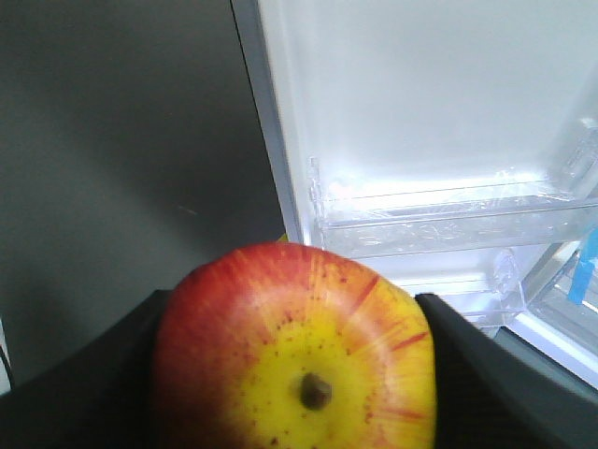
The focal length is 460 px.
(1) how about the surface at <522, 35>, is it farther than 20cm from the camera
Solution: yes
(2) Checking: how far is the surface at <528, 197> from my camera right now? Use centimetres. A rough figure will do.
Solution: Looks like 45cm.
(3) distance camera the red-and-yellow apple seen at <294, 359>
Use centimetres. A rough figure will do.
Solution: The depth is 9cm.
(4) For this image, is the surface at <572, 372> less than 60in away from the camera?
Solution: yes
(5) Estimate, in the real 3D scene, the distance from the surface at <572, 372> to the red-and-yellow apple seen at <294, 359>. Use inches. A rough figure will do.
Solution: Roughly 45in.
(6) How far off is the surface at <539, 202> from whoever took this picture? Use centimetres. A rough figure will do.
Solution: I'd estimate 42cm.
